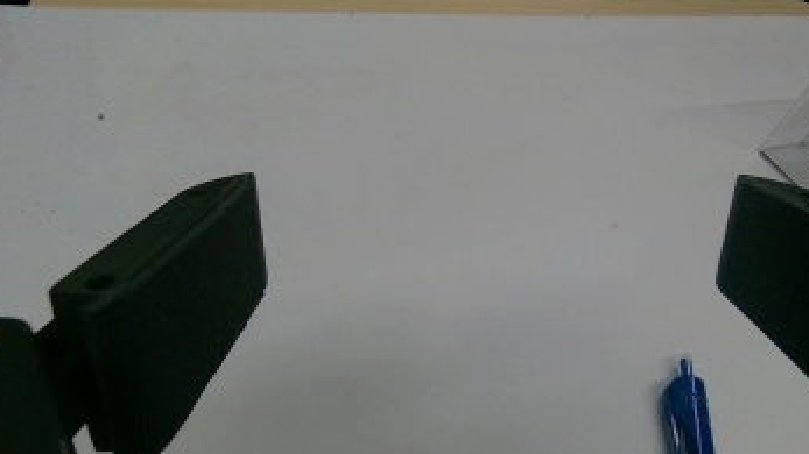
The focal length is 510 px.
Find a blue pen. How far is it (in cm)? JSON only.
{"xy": [684, 394], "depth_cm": 18.9}
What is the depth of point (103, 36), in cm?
28.2
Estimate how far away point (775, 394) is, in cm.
20.4
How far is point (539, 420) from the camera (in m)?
0.18
